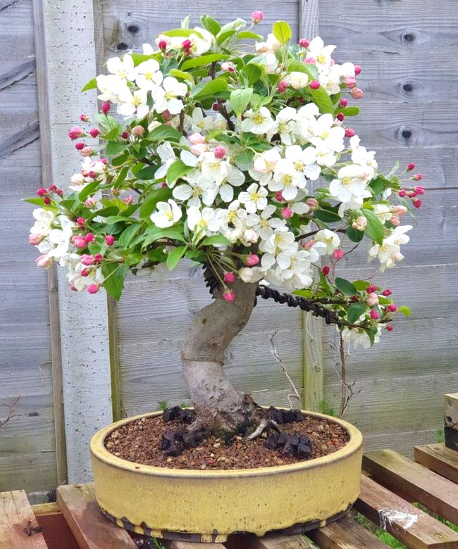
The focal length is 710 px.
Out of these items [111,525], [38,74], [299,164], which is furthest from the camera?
[38,74]

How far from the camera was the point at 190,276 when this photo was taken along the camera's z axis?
201 cm

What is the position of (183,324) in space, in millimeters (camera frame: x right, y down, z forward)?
(-128, 142, 2010)

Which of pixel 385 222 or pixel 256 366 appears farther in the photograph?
pixel 256 366

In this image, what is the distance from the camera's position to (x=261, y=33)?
1978 mm

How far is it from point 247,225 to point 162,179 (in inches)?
5.9

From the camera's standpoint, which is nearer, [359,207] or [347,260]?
[359,207]

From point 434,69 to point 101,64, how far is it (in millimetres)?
1018

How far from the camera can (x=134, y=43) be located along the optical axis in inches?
75.2

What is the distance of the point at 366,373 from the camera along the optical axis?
85.8 inches

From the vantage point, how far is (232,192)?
3.35ft

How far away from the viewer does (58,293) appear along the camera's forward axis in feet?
6.21

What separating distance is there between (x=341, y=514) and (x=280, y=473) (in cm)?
18

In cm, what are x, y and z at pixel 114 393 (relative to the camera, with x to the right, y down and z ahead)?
(-32, 33, 196)

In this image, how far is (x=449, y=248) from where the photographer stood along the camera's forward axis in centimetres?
224

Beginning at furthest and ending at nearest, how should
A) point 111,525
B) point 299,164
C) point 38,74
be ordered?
1. point 38,74
2. point 111,525
3. point 299,164

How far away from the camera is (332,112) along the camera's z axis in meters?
1.11

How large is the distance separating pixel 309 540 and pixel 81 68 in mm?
1305

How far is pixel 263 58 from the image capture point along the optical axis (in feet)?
3.42

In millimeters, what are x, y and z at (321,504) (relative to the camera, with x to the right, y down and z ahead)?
(144, 358, 1107)

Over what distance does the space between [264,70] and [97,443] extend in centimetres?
69

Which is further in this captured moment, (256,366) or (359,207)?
(256,366)

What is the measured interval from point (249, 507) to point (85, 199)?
54 cm
